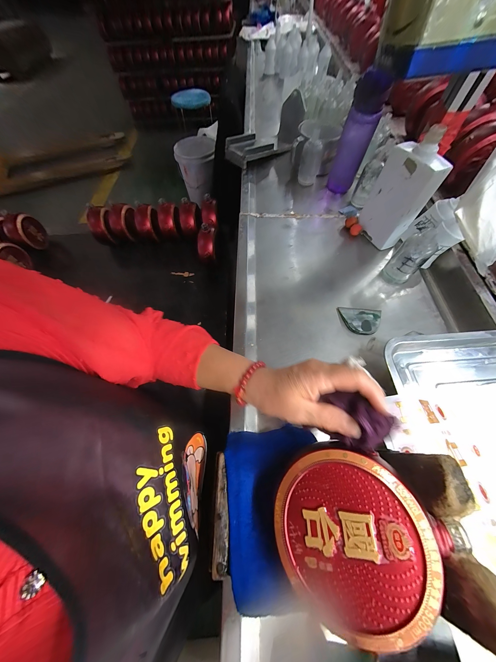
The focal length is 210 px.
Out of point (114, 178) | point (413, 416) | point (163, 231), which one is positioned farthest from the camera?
point (114, 178)

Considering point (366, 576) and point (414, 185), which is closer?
point (366, 576)

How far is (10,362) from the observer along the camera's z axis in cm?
15.2

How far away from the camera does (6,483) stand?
12.4cm

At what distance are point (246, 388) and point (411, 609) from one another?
8.07 inches

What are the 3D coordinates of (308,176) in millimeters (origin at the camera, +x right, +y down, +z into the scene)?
(183, -465, 629)

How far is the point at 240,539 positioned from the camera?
0.232m

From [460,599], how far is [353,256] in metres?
0.589

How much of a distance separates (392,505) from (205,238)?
2.441ft

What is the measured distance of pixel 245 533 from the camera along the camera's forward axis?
0.232 metres

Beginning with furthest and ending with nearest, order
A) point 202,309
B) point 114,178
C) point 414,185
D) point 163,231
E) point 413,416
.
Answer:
point 114,178
point 163,231
point 202,309
point 414,185
point 413,416

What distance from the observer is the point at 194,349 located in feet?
0.925

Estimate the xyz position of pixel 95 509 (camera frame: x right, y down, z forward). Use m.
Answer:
(-0.113, 0.132, 0.155)

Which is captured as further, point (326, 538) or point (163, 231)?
point (163, 231)

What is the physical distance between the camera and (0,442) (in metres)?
0.129

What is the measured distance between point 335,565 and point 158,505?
0.165m

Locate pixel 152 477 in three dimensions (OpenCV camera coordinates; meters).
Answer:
(-0.095, 0.146, 0.207)

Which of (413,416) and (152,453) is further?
(413,416)

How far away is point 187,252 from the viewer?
901 mm

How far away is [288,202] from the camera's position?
645mm

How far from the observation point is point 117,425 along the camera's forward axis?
0.655 ft

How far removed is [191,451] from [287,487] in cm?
15.0

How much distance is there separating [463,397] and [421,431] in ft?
0.349
